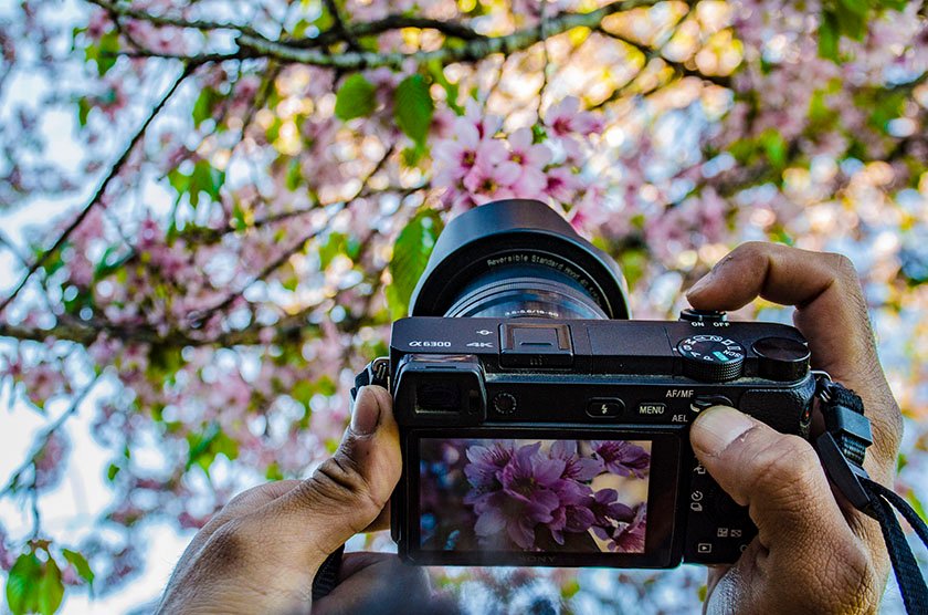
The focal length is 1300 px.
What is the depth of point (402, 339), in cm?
35.6
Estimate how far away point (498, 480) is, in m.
0.369
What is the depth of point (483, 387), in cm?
35.1
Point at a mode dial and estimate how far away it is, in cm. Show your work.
Pixel: (712, 357)
Opposite edges: (677, 351), (744, 363)
Size in the image = √((744 - 677)² + (363 - 351)²) = 68 px
True size ≈ 1.9 cm
Distance from the camera = focal length × true size / size in the image = 1300 × 1.9 / 68 = 36.3 cm
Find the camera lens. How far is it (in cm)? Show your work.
Pixel: (518, 268)
Opposite edges: (430, 263), (622, 277)
Size in the image = √((622 - 430)² + (277 - 263)²) = 193 px
True size ≈ 6.2 cm
Distance from the camera = focal length × true size / size in the image = 1300 × 6.2 / 193 = 41.8 cm
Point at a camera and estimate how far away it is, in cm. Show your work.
Pixel: (567, 406)
Opposite edges: (371, 363), (805, 436)
Size in the image = √((805 - 371)² + (436 - 363)²) = 440 px
True size ≈ 12.5 cm
Distance from the camera = focal length × true size / size in the image = 1300 × 12.5 / 440 = 36.9 cm
